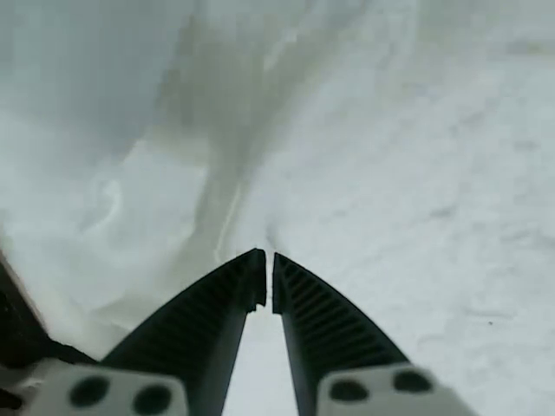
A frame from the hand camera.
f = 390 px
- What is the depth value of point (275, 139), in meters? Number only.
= 0.151
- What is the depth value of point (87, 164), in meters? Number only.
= 0.166
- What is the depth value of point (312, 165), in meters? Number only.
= 0.155
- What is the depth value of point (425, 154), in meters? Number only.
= 0.148
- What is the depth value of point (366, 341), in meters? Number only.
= 0.091
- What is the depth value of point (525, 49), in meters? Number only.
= 0.126
